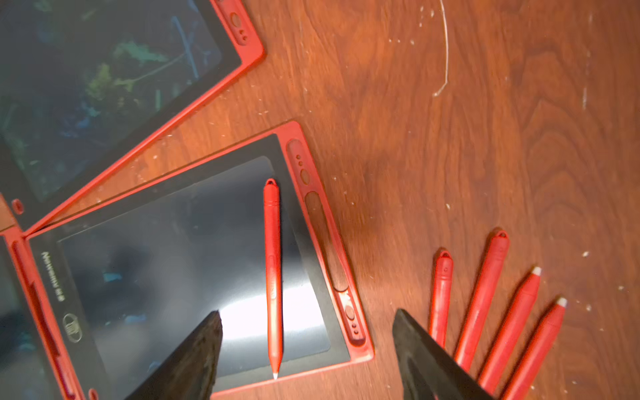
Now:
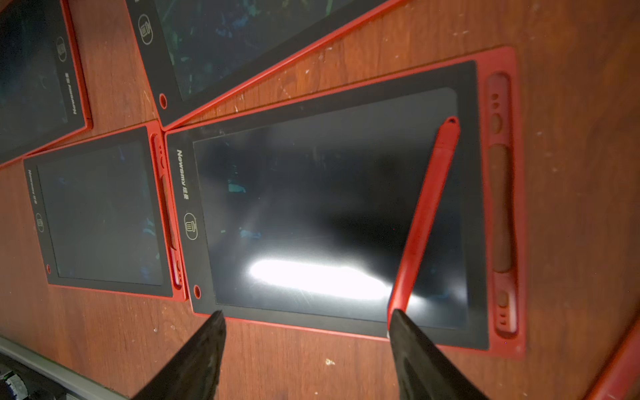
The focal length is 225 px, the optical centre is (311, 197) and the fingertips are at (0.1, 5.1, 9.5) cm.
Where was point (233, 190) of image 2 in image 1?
[109, 279]
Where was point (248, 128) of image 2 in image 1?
[111, 217]
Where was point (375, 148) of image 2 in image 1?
[223, 214]
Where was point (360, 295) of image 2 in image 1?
[245, 346]
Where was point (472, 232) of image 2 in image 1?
[312, 266]
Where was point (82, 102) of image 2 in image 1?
out of view
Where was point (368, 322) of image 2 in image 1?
[258, 369]
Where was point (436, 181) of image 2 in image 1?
[272, 232]
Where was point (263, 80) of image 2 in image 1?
[117, 170]
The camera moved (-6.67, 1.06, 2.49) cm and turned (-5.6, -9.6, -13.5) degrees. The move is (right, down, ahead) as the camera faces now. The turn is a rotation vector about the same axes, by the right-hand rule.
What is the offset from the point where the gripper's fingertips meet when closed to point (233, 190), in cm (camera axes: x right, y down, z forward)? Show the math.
Match in image 1: (109, 279)
Lens distortion: small
With the camera's turn undone = (109, 279) rotated by (5.6, 9.6, 13.5) degrees = (163, 209)
Parallax in x = 163 − 233 = -70 px
Pixels from centre = 163 − 311 = -148 px
Depth = (focal length × move right − pixels from centre × move ahead) / parallax = (225 × (-6.67) − (-148) × 2.49) / (-70) = (-1500.75 − (-368.52)) / (-70) = -1132.23 / (-70) = 16.2 cm
Right of the camera = (x − centre x) × depth / focal length = (233 − 311) × 16.2 / 225 = -5.6 cm
Down from the camera = (y − centre y) × depth / focal length = (190 − 197) × 16.2 / 225 = -0.5 cm
Offset = (right, down, depth) − fingertips = (-5.6, -0.5, 16.2) − (0.1, 5.1, 9.5) = (-5.7, -5.6, 6.7) cm
Between the fingers? no
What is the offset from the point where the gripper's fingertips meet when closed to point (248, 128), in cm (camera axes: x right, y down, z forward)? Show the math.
Match in image 1: (111, 217)
Lens distortion: small
With the camera's turn undone = (111, 217) rotated by (5.6, 9.6, 13.5) degrees = (172, 156)
Parallax in x = 172 − 248 = -76 px
Pixels from centre = 172 − 311 = -139 px
Depth = (focal length × move right − pixels from centre × move ahead) / parallax = (225 × (-6.67) − (-139) × 2.49) / (-76) = (-1500.75 − (-346.11)) / (-76) = -1154.64 / (-76) = 15.2 cm
Right of the camera ≈ -4.2 cm
Down from the camera ≈ -4.3 cm
Offset = (right, down, depth) − fingertips = (-4.2, -4.3, 15.2) − (0.1, 5.1, 9.5) = (-4.3, -9.4, 5.7) cm
Between the fingers? no
